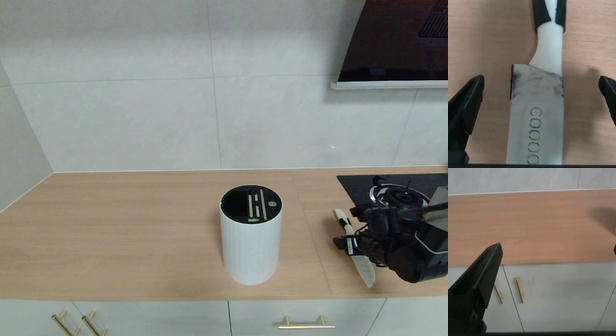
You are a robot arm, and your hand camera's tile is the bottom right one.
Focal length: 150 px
1. Say the depth of point column 528, row 200. In m, please. A rough figure will do.
~0.84 metres
2. Tell me the distance between point column 545, row 232 and point column 552, row 328. In m, please. A rough figure will do.
~0.59 metres
3. Point column 572, row 251 or point column 488, row 197, which one's closer?
point column 572, row 251
